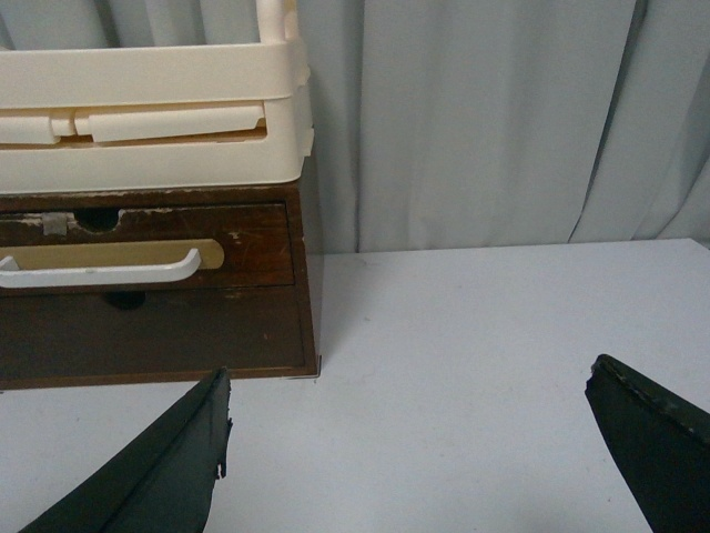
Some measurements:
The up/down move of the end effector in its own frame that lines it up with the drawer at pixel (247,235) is 93 mm down.
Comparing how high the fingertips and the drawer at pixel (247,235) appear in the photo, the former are lower.
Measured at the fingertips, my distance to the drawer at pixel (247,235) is 301 mm.
